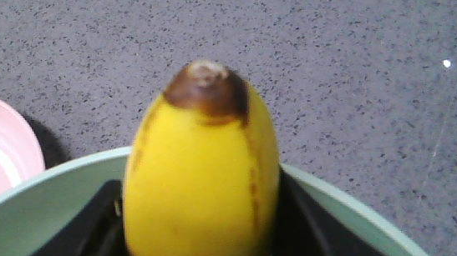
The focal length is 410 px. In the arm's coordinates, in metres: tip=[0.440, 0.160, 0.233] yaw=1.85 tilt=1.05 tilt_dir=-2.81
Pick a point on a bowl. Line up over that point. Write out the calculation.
Bowl: at (17, 223)
Going straight down, the gripper lands at: (200, 209)
Error right in the picture ≈ -0.069 m
Error up in the picture ≈ 0.012 m, after correcting for the viewing angle (in raw pixels, the point is below the landing spot)
Picture right, in the arm's axes = (cos(yaw), sin(yaw)) = (cos(1.85), sin(1.85)) = (-0.276, 0.961)
Picture up, in the arm's axes = (-sin(yaw), cos(yaw)) = (-0.961, -0.276)
Move = error right × picture right + error up × picture up = -0.069 × (-0.276, 0.961) + 0.012 × (-0.961, -0.276) = (0.008, -0.070) m
Goal = tip + move = (0.440, 0.160) + (0.008, -0.070) = (0.448, 0.090) m
Length of the move = √(0.008² + (-0.070)²) = 0.070 m
Lined up before moving (within 0.02 m)? 0.070 ≥ 0.02, so no
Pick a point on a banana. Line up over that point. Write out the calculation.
Banana: at (201, 181)
Going straight down, the gripper lands at: (200, 209)
Error right in the picture ≈ 0.004 m
Error up in the picture ≈ -0.012 m, after correcting for the viewing angle (in raw pixels, the point is above the landing spot)
Picture right, in the arm's axes = (cos(yaw), sin(yaw)) = (cos(1.85), sin(1.85)) = (-0.276, 0.961)
Picture up, in the arm's axes = (-sin(yaw), cos(yaw)) = (-0.961, -0.276)
Move = error right × picture right + error up × picture up = 0.004 × (-0.276, 0.961) + (-0.012) × (-0.961, -0.276) = (0.010, 0.007) m
Goal = tip + move = (0.440, 0.160) + (0.010, 0.007) = (0.450, 0.167) m
Length of the move = √(0.010² + 0.007²) = 0.012 m
Lined up before moving (within 0.02 m)? 0.012 < 0.02, so yes
